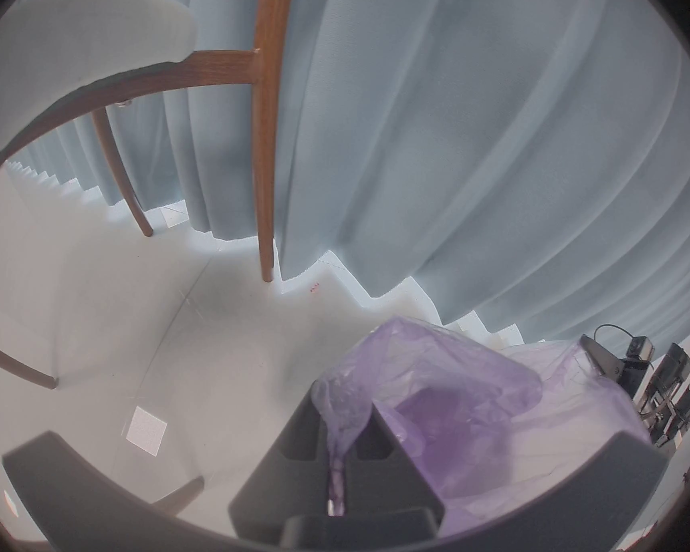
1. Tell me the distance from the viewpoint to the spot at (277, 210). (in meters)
About 0.287 meters
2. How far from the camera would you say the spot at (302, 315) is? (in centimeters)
About 41.8 centimeters
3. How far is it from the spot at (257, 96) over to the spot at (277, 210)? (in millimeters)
About 162 millimeters
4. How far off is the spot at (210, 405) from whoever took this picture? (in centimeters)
About 27.8 centimeters
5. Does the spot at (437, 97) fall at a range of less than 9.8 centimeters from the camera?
Nope
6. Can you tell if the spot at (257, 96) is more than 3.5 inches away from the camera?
Yep
